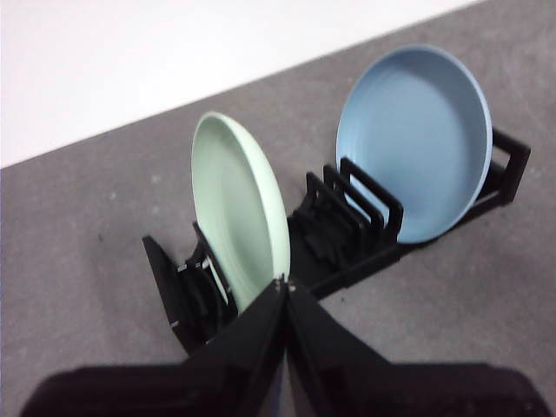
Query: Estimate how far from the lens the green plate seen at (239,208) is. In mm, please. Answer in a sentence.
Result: The camera is 396 millimeters from the green plate seen at (239,208).
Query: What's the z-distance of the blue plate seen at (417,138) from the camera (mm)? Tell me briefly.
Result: Approximately 423 millimeters.
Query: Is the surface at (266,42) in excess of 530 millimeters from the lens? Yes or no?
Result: Yes.
